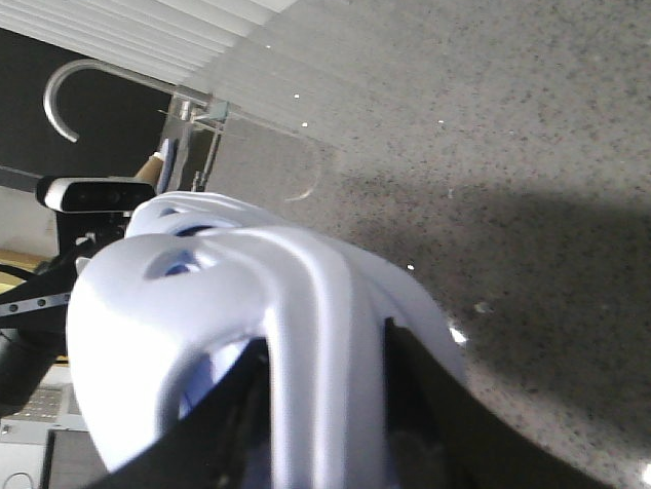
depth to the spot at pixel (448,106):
40 centimeters.
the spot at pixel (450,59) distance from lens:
41 centimeters.
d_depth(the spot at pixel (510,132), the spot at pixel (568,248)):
6 centimeters.
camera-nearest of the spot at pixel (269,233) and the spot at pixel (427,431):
The spot at pixel (427,431).
